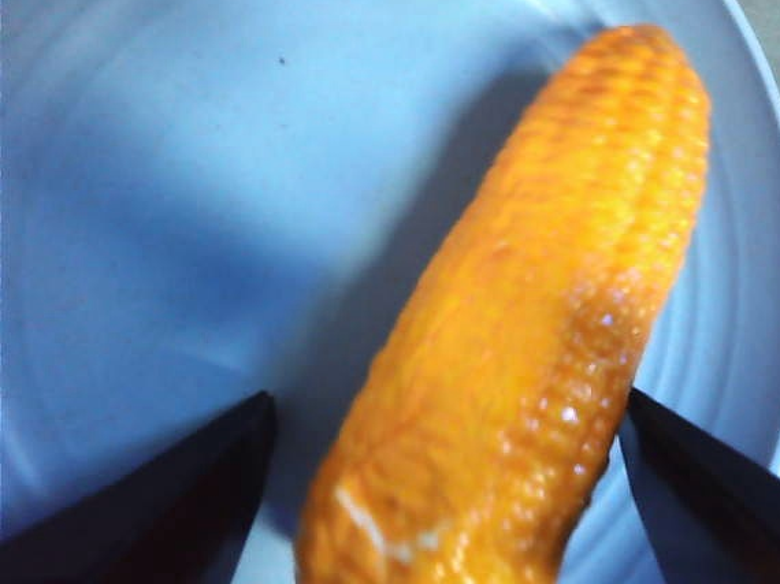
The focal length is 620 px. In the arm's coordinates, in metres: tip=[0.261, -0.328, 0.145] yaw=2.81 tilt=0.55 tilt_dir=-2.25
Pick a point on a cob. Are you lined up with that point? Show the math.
Cob: pixel (449, 400)
Spot straight below the gripper: (453, 405)
Offset right in the image: about -0.005 m
Offset up in the image: about 0.003 m
Image right, in the arm's axes = (cos(yaw), sin(yaw)) = (cos(2.81), sin(2.81)) = (-0.946, 0.326)
Image up, in the arm's axes = (-sin(yaw), cos(yaw)) = (-0.326, -0.946)
Move = offset right * image right + offset up * image up = -0.005 * (-0.946, 0.326) + 0.003 * (-0.326, -0.946) = (0.004, -0.004) m
New position = tip + move = (0.261, -0.328) + (0.004, -0.004) = (0.265, -0.332) m
Distance to move = sqrt(0.004^2 + (-0.004)^2) = 0.006 m
Lined up (within 0.02 m)? 0.006 < 0.02, so yes
